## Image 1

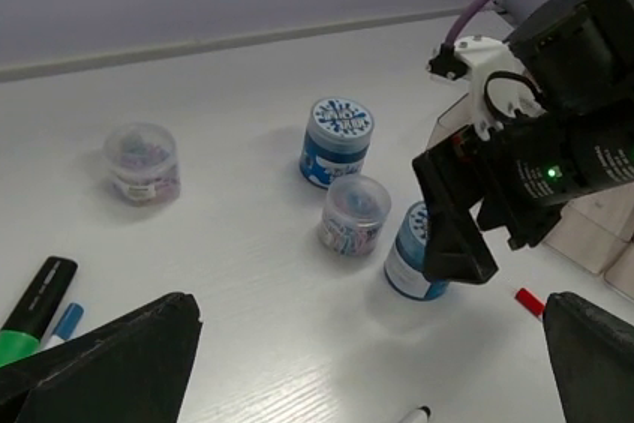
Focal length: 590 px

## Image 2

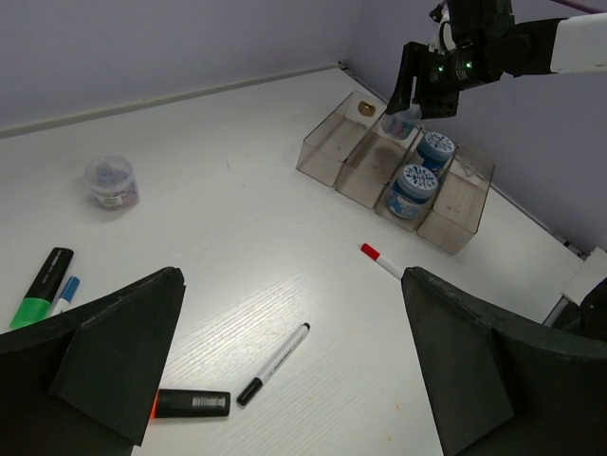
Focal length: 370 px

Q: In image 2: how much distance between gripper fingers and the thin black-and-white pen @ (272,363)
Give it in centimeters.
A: 30.4 cm
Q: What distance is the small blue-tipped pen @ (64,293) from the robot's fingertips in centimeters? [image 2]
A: 37.5 cm
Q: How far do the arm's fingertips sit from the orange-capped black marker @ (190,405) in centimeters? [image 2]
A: 28.9 cm
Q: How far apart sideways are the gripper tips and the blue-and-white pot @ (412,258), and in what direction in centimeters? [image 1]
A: 2.4 cm to the right
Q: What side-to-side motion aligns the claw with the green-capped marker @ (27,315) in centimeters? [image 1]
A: 25.5 cm to the left
